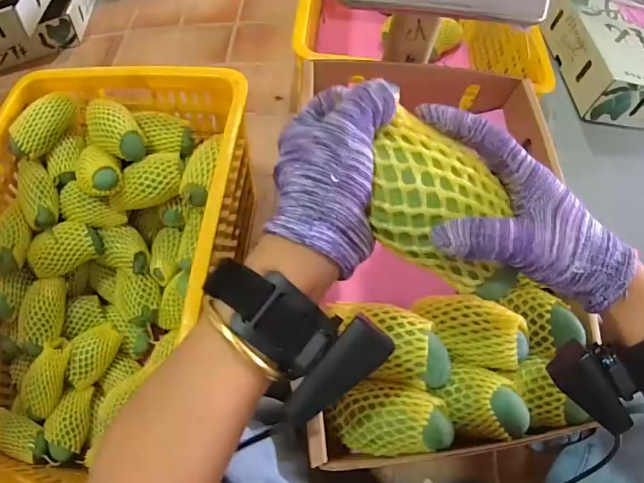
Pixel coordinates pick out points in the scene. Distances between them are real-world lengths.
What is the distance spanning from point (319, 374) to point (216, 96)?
0.532 metres

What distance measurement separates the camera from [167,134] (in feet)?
2.059

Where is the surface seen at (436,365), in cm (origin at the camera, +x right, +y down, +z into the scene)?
(9.4, 10.4, 35.3)

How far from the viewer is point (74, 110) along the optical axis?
609mm

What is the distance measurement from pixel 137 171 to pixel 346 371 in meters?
0.481

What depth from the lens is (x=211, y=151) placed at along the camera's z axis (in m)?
0.606

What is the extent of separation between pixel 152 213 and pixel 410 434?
540 mm

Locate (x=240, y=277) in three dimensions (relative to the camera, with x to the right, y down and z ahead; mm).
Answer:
(-40, 17, 213)

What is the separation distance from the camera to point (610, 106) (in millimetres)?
653

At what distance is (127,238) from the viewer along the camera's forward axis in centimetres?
63.0

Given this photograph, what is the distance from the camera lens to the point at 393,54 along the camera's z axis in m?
0.519

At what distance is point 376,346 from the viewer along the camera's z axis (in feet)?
0.755

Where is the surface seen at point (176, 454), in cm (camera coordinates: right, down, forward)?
(-7.1, 9.7, 18.3)

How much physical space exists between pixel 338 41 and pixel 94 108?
1.932 feet

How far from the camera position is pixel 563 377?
0.231 metres

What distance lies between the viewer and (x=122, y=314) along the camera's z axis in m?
0.658
